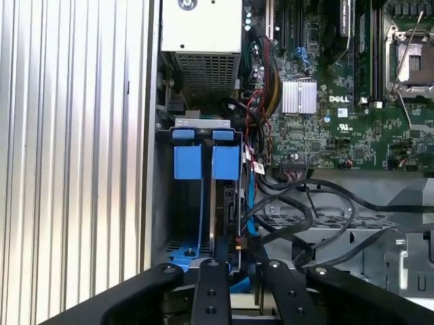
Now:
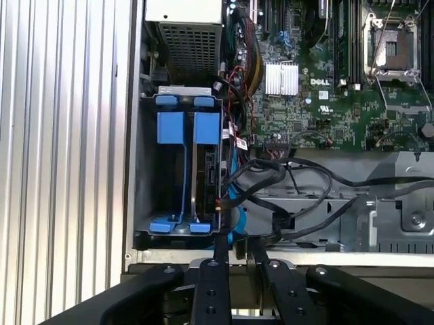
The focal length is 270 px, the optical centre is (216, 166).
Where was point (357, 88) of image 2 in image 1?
[379, 106]
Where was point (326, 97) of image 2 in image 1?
[345, 115]
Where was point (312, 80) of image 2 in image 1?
[330, 97]
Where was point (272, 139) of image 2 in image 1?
[289, 160]
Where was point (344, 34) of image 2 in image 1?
[365, 50]
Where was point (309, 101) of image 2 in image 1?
[328, 119]
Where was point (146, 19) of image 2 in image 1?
[162, 49]
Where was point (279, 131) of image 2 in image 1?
[296, 151]
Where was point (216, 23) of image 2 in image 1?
[236, 52]
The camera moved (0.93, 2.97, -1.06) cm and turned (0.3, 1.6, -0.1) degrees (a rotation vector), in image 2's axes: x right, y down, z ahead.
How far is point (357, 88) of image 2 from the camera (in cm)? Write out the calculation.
In image 1: (379, 106)
Lens distortion: small
With the camera's turn undone = (379, 106) rotated by (-0.3, -1.6, 0.1) degrees = (369, 109)
Shift in y = 109 - 88 = 21 px
Pixels from centre = 109 - 166 = -57 px
Depth = (focal length · move down - pixels from centre · move ahead) / shift = (270 · 2.97 - (-57) · (-1.06)) / 21 = (801.9 - 60.42) / 21 = 741.48 / 21 = 35.3 cm
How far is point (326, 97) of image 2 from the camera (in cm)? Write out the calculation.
In image 1: (345, 115)
Lens distortion: small
With the camera's turn undone = (345, 115) rotated by (-0.3, -1.6, 0.1) degrees = (336, 117)
Shift in y = 117 - 97 = 20 px
Pixels from centre = 117 - 166 = -49 px
Depth = (focal length · move down - pixels from centre · move ahead) / shift = (270 · 2.97 - (-49) · (-1.06)) / 20 = (801.9 - 51.94) / 20 = 749.96 / 20 = 37.5 cm
